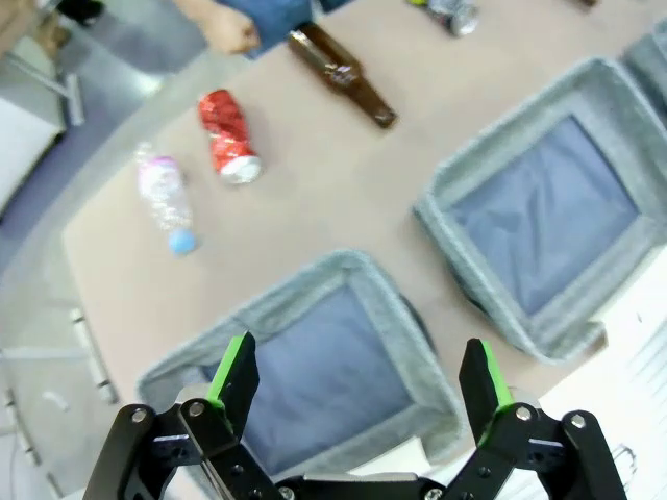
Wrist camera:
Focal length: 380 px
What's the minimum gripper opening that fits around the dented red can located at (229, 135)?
5.0 centimetres
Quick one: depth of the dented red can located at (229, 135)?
44.2 centimetres
